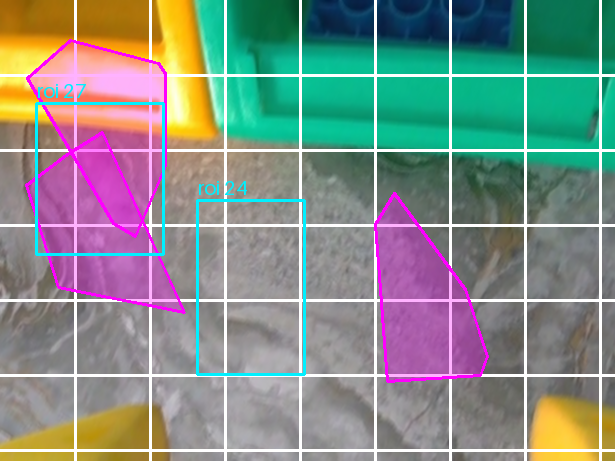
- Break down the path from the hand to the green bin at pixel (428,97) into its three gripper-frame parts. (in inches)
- 0.9 inches to the right; 1.4 inches up; 3.2 inches forward
